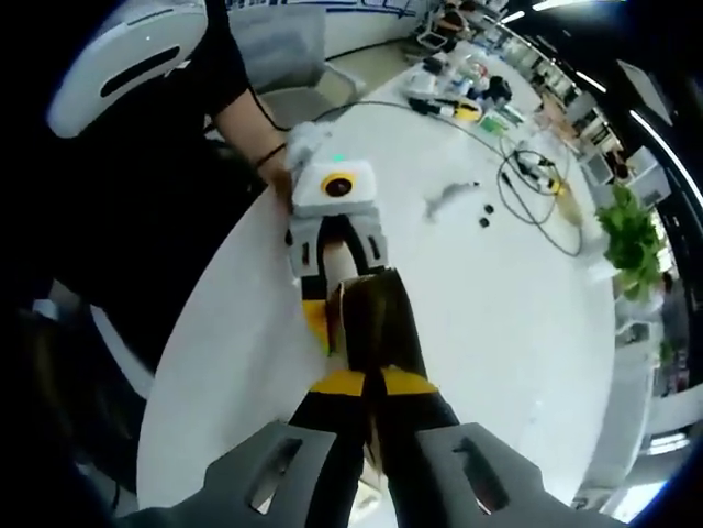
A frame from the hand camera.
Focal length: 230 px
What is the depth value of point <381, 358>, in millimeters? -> 111
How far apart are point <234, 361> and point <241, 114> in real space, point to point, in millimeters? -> 356
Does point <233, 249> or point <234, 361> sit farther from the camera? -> point <233, 249>
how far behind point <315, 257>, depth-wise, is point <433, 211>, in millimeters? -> 176
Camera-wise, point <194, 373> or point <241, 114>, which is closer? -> point <194, 373>
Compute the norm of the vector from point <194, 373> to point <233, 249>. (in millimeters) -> 167
